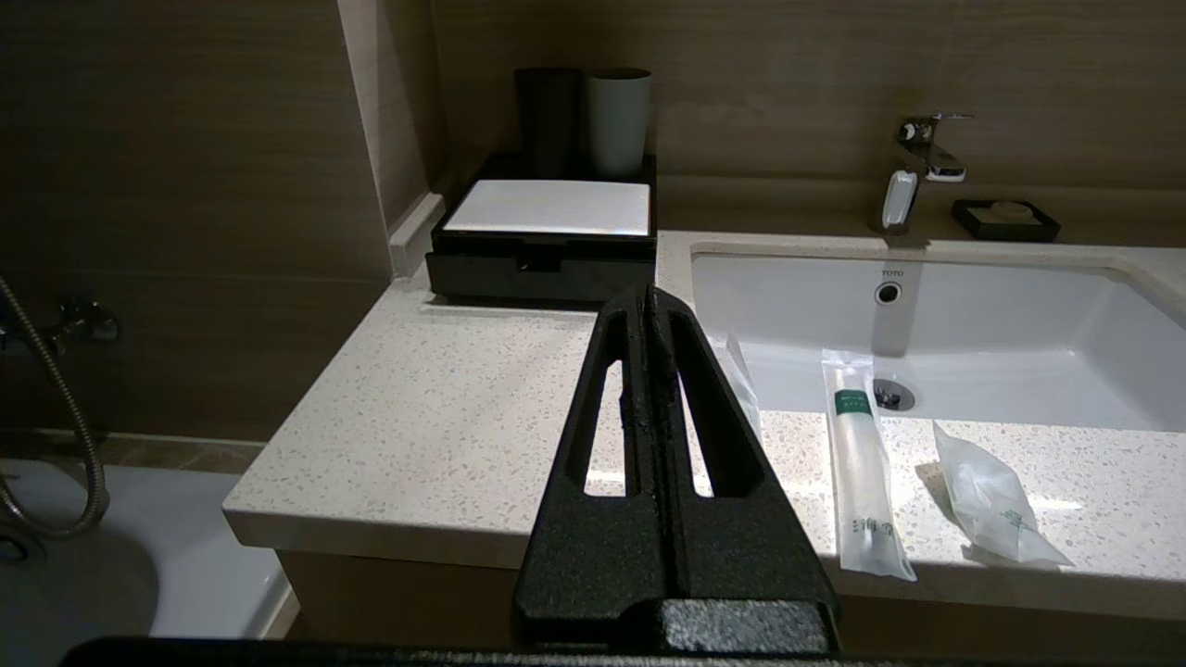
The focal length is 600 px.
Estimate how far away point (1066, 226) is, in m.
0.736
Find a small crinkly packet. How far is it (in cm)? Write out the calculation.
Position in the image: (995, 501)
Opposite edges: (956, 519), (1020, 480)
Size in the image = sqrt((1020 - 956)^2 + (519 - 480)^2) = 75 px
Real size: about 4.4 cm
Distance = focal length * real size / size in the image = 600 * 4.4 / 75 = 35.2 cm
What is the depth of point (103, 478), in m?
0.673
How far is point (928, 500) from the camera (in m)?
0.387
